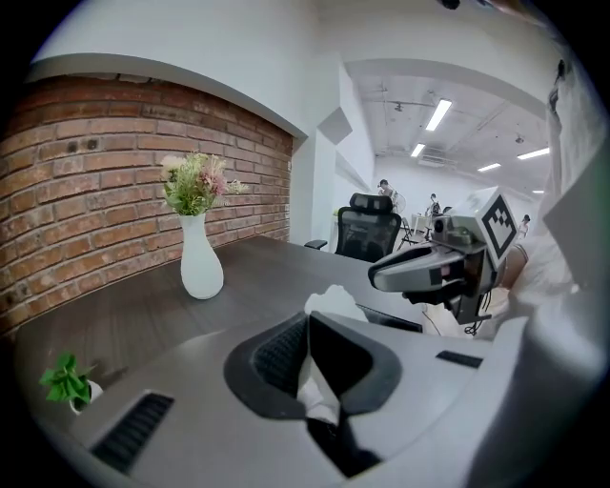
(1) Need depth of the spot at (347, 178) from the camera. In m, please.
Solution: 2.365 meters
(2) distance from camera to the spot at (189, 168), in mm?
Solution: 198 millimeters
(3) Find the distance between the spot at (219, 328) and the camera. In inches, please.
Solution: 9.2 inches
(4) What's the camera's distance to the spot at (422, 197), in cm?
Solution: 399.1 centimeters
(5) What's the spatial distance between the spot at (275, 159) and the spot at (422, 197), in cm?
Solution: 536.3 centimeters
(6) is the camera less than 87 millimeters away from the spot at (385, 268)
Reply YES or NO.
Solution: NO
